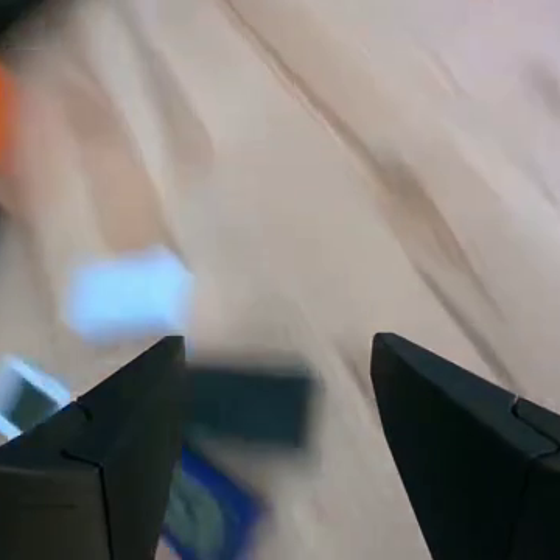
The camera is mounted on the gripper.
In the left-right direction, the white charger block @ (131, 290) is displaced from the claw by 66 millimetres to the left.
The approach depth from the fingertips to the white charger block @ (131, 290) is about 139 millimetres.
